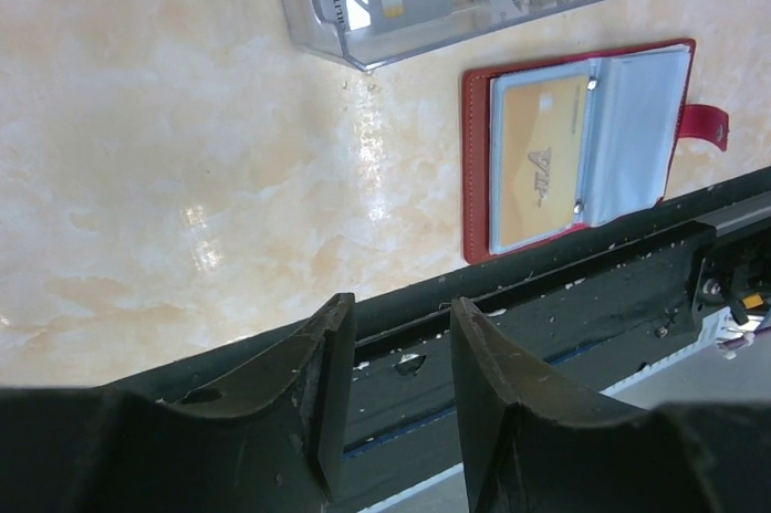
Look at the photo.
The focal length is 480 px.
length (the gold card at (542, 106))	8.5 centimetres
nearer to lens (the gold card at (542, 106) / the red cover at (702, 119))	the gold card
